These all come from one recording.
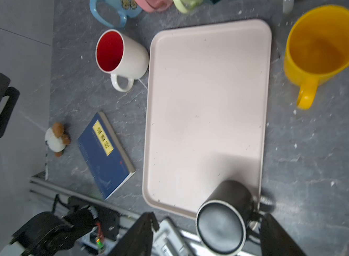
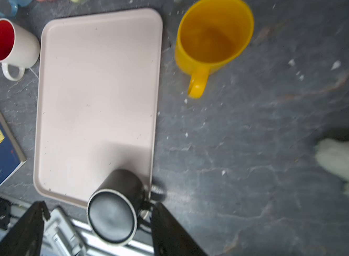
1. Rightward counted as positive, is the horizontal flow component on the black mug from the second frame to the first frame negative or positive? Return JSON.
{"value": "positive"}
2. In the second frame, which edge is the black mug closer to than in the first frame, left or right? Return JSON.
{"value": "left"}
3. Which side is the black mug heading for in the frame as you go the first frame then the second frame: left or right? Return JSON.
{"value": "left"}
